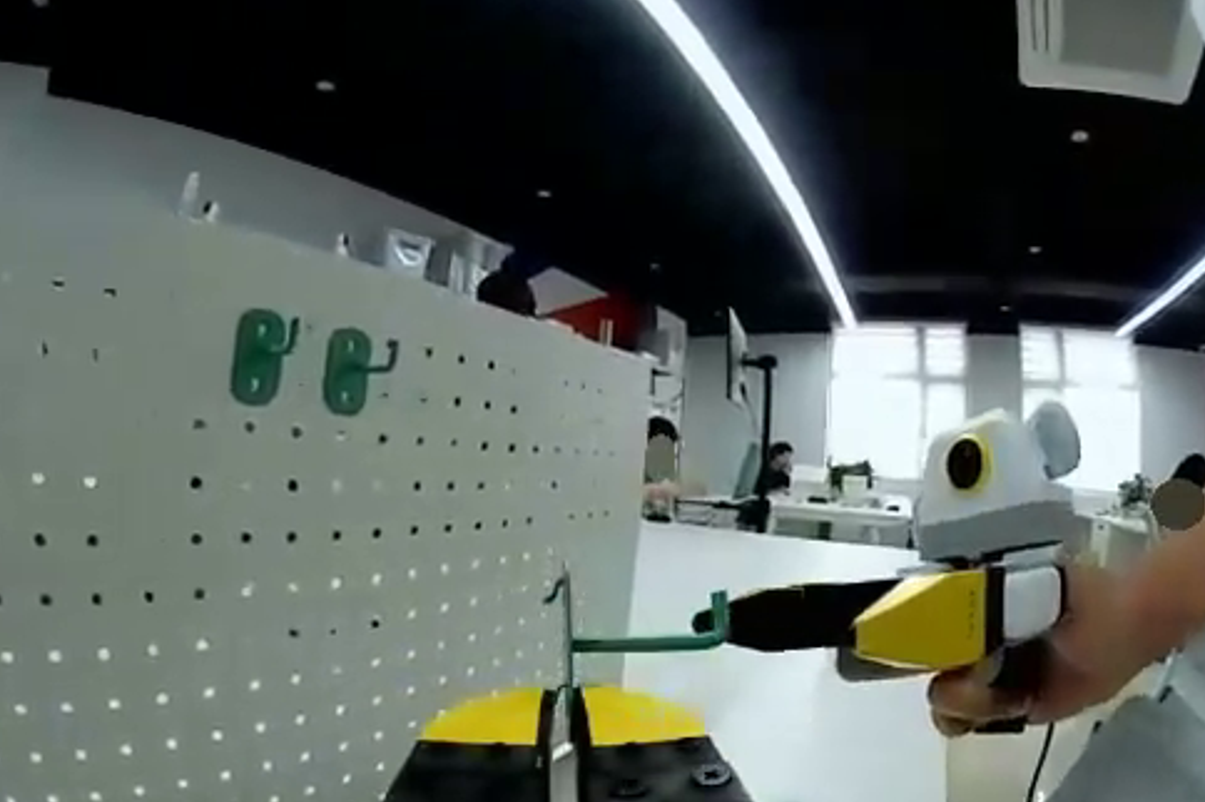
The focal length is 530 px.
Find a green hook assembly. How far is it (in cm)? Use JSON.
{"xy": [349, 367], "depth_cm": 25.5}
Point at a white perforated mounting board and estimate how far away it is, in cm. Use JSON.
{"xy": [192, 596], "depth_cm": 19.1}
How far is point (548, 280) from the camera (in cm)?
440.4
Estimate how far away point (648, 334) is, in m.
5.203
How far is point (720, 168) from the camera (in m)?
2.901
